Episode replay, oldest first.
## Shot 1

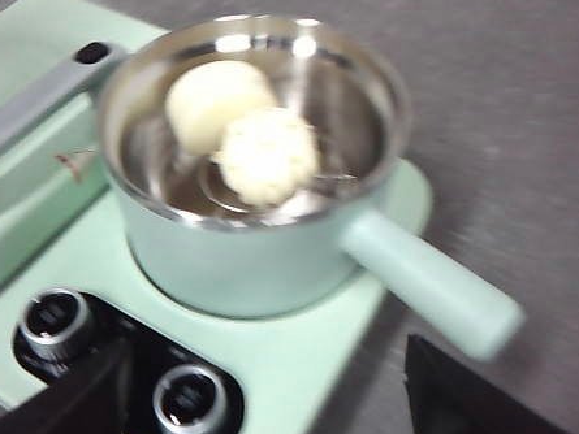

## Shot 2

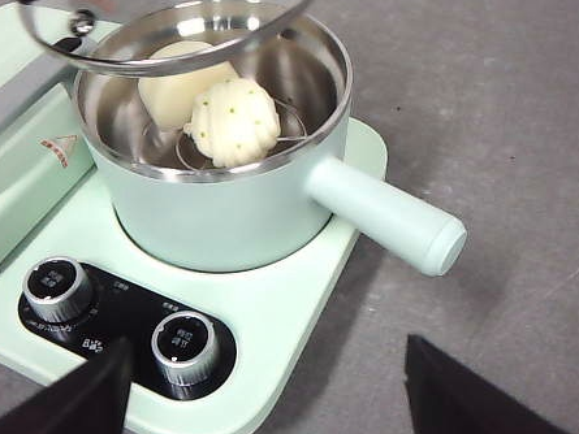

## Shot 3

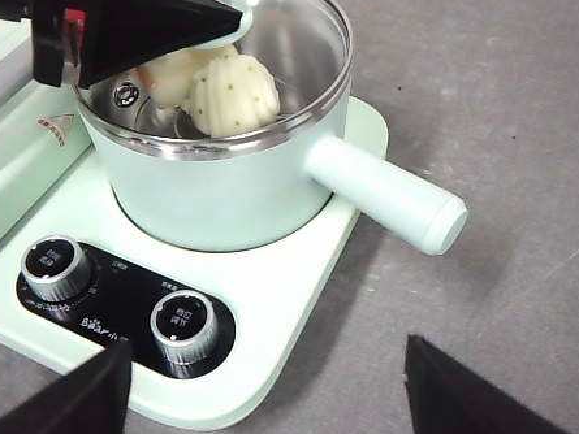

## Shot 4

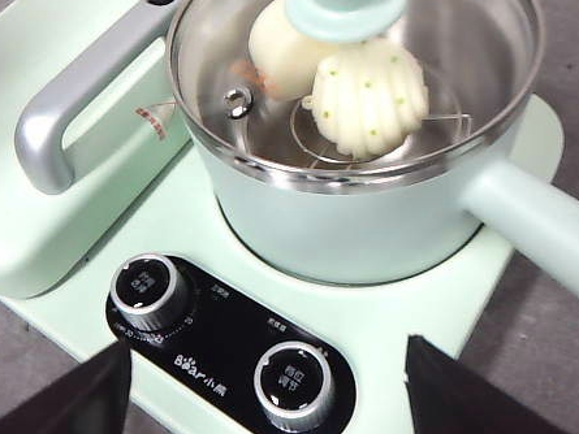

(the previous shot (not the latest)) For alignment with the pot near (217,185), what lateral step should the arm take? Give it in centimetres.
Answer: Left: 2.5 cm
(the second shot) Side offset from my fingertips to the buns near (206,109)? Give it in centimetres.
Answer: Left: 3.5 cm
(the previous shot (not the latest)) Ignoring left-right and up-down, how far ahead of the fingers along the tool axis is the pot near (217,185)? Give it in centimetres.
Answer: Approx. 18.1 cm
